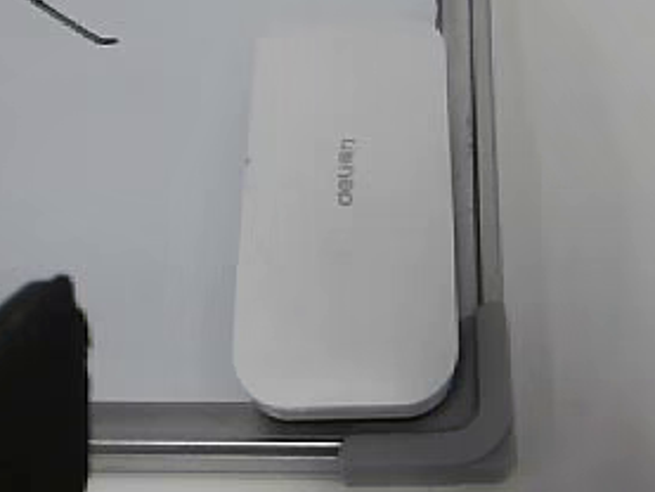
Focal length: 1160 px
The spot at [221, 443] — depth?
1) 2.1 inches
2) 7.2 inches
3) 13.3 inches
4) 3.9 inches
3) 13.3 inches
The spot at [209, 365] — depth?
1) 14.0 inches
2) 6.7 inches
1) 14.0 inches
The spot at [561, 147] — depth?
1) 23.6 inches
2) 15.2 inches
2) 15.2 inches
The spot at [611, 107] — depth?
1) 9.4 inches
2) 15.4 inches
2) 15.4 inches
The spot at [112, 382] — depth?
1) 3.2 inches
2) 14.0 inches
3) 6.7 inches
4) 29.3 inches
2) 14.0 inches
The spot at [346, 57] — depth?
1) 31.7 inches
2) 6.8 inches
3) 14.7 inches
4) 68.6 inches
3) 14.7 inches
